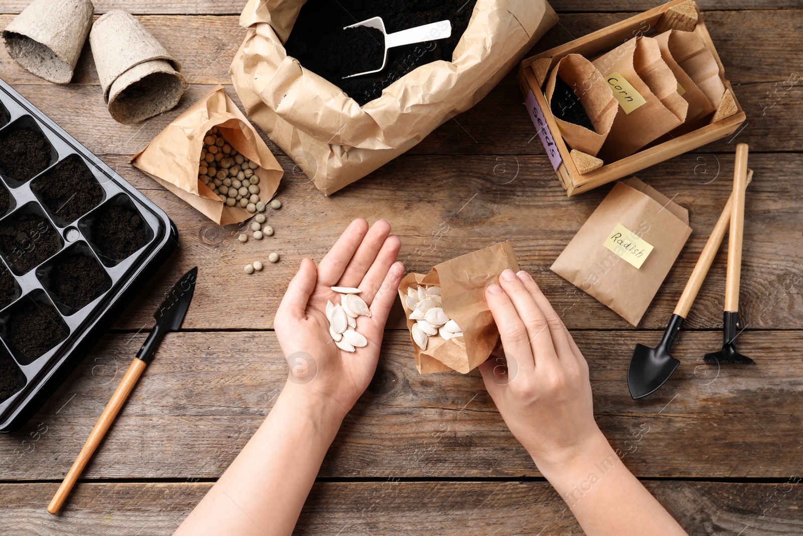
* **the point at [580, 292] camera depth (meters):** 0.556
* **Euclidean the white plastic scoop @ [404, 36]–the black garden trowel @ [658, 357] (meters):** 0.390
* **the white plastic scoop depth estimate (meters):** 0.519
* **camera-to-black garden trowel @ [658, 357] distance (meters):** 0.542
